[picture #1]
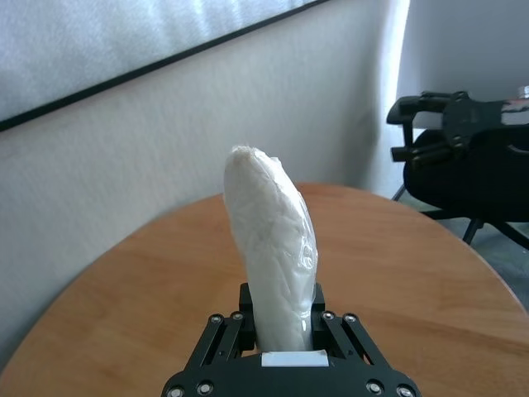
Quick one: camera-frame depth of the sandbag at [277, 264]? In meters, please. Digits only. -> 0.148
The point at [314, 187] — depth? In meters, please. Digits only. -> 0.574
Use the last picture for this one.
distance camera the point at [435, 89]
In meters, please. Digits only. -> 1.202
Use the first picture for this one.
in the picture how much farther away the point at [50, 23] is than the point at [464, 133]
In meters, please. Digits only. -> 0.065
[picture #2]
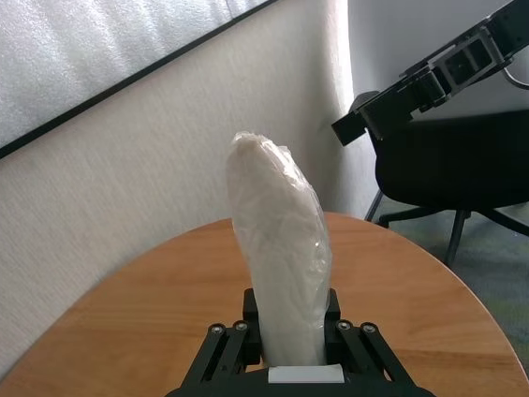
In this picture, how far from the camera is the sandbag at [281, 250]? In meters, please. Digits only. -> 0.150
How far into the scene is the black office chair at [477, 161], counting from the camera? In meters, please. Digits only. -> 0.973
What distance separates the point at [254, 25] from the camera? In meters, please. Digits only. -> 0.893
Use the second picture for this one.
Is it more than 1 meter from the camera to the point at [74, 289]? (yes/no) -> no
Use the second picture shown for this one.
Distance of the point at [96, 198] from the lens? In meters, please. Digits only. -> 0.592
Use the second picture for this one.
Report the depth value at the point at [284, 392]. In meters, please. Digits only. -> 0.101
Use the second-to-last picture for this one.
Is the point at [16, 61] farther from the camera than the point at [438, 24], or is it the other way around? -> point at [438, 24]
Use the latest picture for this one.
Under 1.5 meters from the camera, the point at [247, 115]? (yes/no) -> yes
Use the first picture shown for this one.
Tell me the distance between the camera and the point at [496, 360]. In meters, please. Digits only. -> 0.288
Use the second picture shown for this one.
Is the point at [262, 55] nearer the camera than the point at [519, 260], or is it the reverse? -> point at [262, 55]
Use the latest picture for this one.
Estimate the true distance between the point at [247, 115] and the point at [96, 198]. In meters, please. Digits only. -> 0.436
